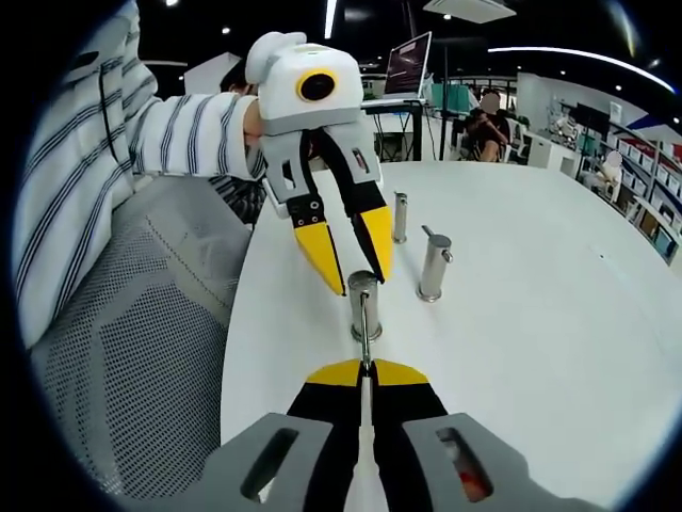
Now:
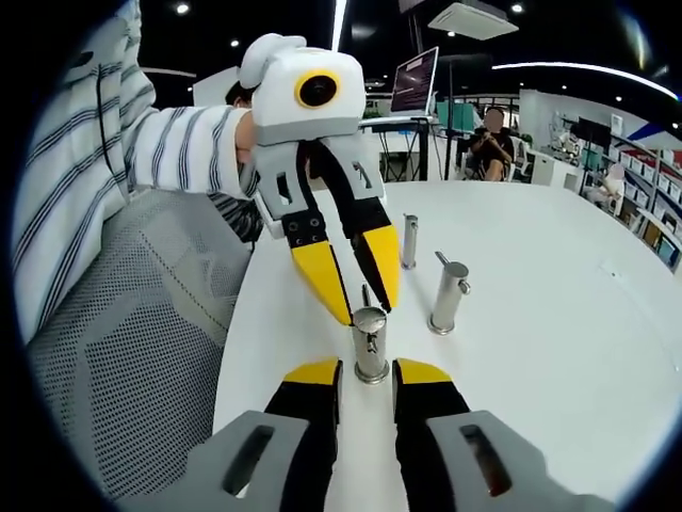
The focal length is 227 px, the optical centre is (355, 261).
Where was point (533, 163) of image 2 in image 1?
[529, 145]
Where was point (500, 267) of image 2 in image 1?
[487, 242]
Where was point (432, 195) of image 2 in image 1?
[425, 175]
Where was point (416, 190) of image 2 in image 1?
[409, 170]
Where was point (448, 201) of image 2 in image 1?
[441, 180]
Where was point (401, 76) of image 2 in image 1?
[394, 58]
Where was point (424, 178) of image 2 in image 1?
[418, 158]
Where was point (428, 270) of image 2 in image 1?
[418, 244]
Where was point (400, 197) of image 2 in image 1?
[393, 177]
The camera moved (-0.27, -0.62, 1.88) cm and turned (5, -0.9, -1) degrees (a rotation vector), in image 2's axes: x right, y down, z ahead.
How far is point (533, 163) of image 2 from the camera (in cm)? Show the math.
In image 1: (529, 145)
Lens distortion: too large to triangulate
Depth by eye: about 226.3 cm
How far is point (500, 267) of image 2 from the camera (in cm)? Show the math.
In image 1: (487, 242)
Lens distortion: too large to triangulate
Depth by eye: about 25.2 cm
